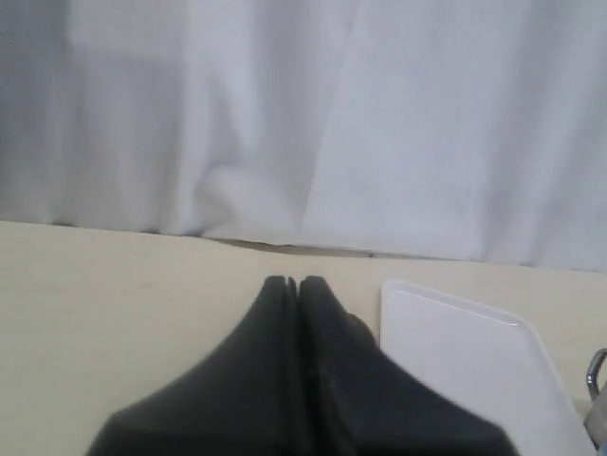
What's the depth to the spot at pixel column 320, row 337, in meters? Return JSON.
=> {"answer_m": 0.085}
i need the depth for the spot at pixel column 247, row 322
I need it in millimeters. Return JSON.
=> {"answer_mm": 91}
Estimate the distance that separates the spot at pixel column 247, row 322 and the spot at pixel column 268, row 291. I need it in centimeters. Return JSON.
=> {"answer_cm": 1.6}
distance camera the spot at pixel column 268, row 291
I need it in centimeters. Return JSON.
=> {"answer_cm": 10.6}
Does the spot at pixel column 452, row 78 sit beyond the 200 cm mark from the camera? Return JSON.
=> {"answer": false}
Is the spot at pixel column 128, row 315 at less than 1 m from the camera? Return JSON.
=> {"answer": true}
